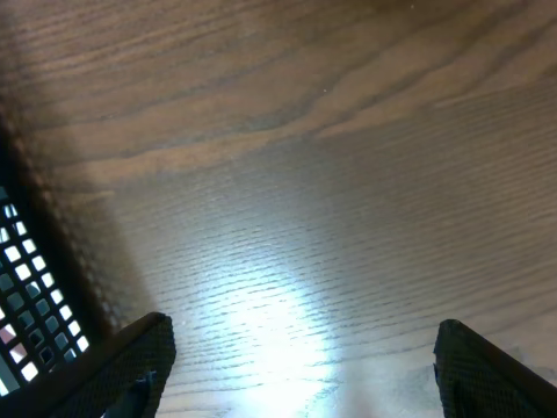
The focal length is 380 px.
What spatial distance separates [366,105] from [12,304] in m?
0.236

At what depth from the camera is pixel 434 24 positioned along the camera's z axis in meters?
0.217

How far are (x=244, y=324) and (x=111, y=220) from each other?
117 millimetres

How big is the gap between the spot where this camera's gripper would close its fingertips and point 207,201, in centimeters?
17.3

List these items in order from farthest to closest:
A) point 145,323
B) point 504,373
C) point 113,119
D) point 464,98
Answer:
point 113,119
point 464,98
point 145,323
point 504,373

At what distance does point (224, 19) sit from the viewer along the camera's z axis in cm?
22.7

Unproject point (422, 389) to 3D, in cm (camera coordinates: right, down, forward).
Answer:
(10.9, 13.6, 27.6)

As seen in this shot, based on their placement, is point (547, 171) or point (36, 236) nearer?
point (547, 171)

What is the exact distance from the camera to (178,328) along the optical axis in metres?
0.280

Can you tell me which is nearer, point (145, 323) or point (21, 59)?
point (145, 323)

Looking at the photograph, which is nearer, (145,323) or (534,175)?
(145,323)

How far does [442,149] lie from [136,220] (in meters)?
0.208

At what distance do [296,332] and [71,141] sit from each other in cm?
20.1

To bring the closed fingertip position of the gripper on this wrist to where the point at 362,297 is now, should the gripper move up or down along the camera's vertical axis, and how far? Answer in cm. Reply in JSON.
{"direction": "down", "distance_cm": 2.8}

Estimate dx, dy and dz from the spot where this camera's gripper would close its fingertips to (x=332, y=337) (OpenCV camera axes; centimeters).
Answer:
(3.4, 5.9, 17.7)

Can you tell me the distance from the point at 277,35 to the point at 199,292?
0.586 ft

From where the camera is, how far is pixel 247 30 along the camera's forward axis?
228 millimetres

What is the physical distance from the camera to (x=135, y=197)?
0.849 feet

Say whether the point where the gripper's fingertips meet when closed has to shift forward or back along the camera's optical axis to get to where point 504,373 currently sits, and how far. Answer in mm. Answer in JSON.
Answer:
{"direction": "back", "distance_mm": 31}

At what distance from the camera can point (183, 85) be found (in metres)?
0.239

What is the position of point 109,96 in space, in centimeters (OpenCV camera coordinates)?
(-10.6, -7.1, 24.4)

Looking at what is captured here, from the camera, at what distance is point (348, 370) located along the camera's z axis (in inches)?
10.91

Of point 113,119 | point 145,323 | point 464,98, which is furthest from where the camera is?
point 113,119

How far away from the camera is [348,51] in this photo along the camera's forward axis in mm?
225

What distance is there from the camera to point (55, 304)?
0.251 m

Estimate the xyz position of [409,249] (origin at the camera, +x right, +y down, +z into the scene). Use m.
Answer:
(0.089, 0.027, 0.251)

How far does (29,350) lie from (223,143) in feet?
0.532
